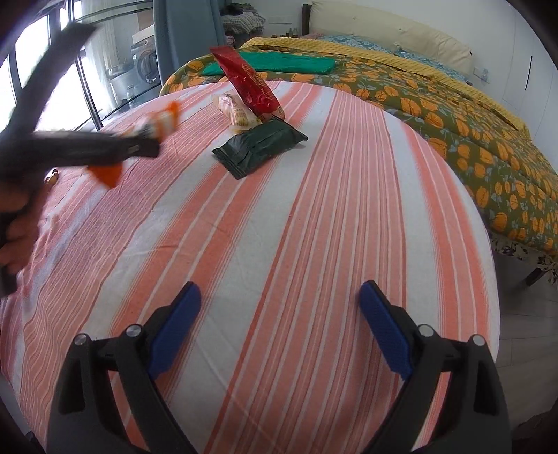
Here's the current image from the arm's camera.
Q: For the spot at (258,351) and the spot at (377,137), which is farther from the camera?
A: The spot at (377,137) is further.
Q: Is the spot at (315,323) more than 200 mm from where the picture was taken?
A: no
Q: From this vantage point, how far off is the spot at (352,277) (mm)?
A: Roughly 120 mm.
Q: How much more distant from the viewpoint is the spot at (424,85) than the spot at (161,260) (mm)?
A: Roughly 355 mm farther from the camera.
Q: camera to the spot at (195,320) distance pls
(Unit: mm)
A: Roughly 103 mm.
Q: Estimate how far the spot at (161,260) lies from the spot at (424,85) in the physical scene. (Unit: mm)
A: Roughly 857 mm in a straight line.
